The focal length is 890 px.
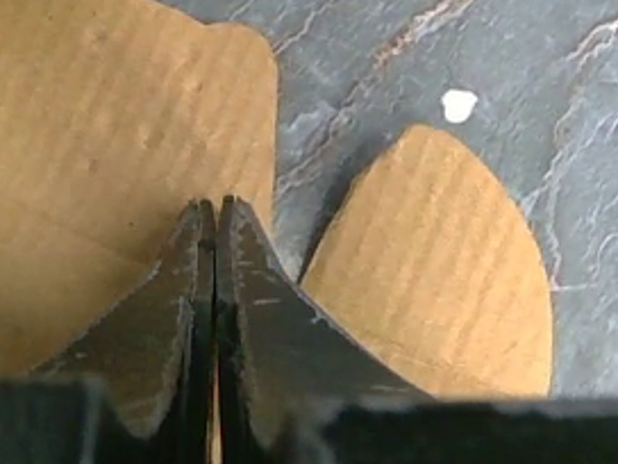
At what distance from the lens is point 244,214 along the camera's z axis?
142 mm

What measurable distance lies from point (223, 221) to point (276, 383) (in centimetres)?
6.1

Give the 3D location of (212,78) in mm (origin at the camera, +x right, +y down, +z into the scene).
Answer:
(-17, -28, 158)

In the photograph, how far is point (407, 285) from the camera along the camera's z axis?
0.526 ft

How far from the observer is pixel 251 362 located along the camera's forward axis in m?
0.086

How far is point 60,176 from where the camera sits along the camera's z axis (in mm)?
149

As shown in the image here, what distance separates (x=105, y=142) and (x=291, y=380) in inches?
3.28

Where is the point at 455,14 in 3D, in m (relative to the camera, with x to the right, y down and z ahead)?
(0.028, -0.042, 0.173)

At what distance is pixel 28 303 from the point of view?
14.6cm

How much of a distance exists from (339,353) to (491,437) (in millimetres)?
55

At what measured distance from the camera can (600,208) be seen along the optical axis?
17.4 centimetres

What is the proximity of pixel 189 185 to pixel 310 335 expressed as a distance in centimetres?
6.6

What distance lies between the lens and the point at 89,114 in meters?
0.152

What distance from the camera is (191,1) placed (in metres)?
0.160

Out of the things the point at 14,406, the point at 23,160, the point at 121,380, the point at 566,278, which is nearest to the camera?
the point at 14,406

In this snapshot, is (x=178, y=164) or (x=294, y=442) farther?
(x=178, y=164)

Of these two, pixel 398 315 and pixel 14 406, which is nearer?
pixel 14 406

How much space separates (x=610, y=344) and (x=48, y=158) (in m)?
0.106

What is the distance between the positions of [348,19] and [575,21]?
1.85 inches

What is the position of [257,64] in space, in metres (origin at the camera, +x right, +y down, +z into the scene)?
(-0.009, -0.030, 0.160)

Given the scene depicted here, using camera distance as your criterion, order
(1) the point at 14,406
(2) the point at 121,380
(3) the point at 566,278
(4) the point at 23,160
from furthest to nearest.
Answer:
(3) the point at 566,278
(4) the point at 23,160
(2) the point at 121,380
(1) the point at 14,406

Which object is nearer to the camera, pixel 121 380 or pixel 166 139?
pixel 121 380

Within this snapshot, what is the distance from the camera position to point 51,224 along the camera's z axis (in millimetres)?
148
